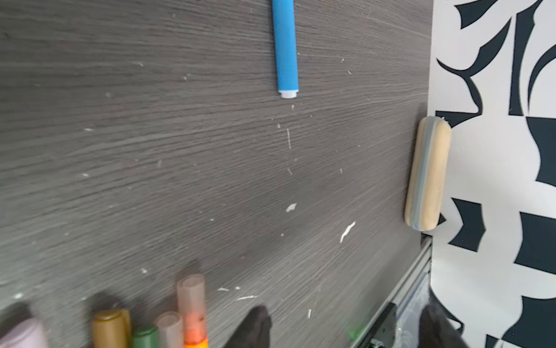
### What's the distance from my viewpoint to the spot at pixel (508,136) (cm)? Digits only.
49.7

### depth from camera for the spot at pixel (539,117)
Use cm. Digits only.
45.8

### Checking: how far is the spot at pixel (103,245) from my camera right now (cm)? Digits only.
17.9

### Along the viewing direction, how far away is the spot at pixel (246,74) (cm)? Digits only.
22.3

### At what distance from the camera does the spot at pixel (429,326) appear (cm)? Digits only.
8.1

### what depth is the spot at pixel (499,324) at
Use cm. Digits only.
58.4

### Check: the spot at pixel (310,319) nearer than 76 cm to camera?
Yes.

